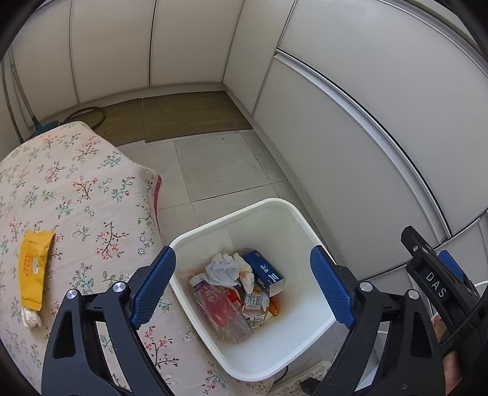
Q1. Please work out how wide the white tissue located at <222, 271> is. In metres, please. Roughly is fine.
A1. 0.07 metres

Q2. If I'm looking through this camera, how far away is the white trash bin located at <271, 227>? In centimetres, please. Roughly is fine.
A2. 35 centimetres

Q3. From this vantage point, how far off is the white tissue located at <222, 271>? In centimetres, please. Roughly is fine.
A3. 35 centimetres

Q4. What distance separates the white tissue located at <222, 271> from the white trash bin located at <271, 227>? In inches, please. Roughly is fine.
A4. 5 inches

